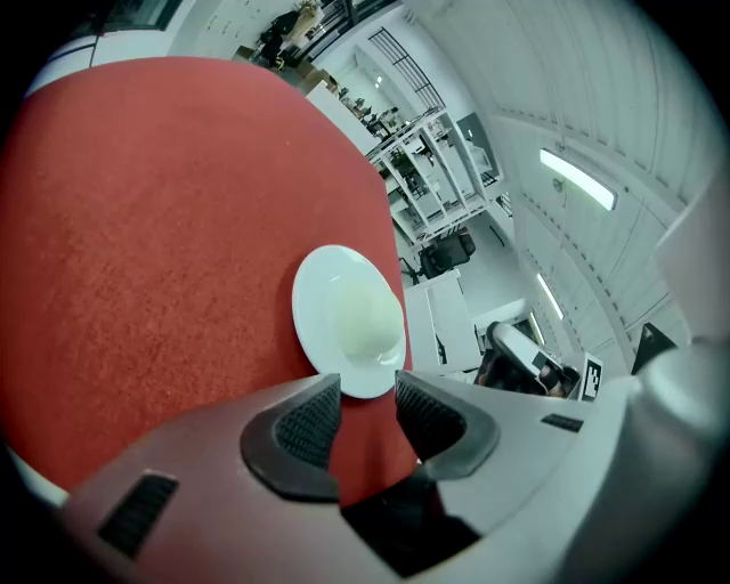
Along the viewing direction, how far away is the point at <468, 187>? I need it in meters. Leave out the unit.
2.688
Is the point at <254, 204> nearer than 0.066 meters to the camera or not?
No
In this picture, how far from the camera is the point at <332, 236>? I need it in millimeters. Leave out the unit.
176
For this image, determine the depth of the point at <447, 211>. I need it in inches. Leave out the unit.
119.7
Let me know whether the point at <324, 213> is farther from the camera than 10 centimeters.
Yes
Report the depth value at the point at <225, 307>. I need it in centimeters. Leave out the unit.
7.4
